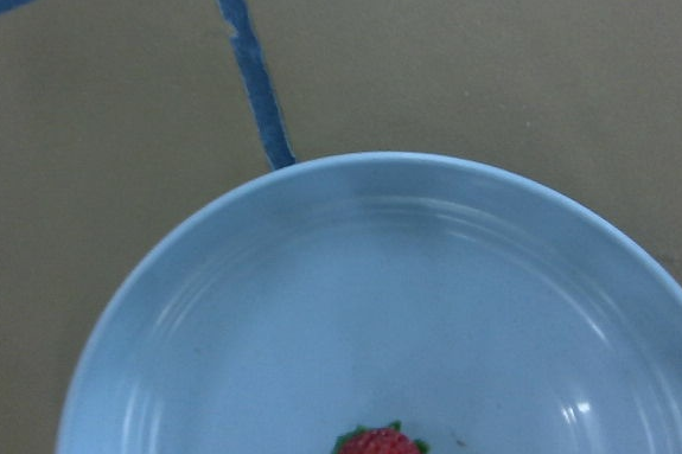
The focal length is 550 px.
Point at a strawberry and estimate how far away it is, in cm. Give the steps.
Pixel: (382, 449)
Edge pixels: (335, 447), (427, 447)
Size in pixels = 427 - 335 = 92 px
Real size ~ 2.9 cm
Distance = focal length * real size / size in pixels = 550 * 2.9 / 92 = 17.3 cm
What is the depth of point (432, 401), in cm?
17.3
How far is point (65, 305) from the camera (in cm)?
19.7
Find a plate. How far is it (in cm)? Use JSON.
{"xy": [434, 292], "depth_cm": 17.5}
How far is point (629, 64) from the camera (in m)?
0.176
